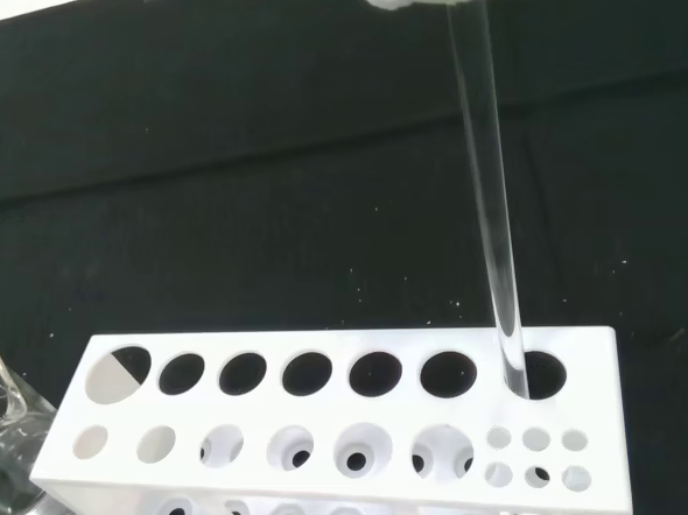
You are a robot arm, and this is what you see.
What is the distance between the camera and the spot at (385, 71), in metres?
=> Approximately 0.566 metres.
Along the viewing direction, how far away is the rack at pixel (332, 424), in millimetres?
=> Its depth is about 271 millimetres.
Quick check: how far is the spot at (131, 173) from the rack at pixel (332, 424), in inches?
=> Estimated: 14.3 inches.
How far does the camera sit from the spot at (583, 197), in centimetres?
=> About 43.2 centimetres from the camera.
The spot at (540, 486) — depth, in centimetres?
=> 24.2 centimetres.
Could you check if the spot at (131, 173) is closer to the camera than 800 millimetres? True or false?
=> True.
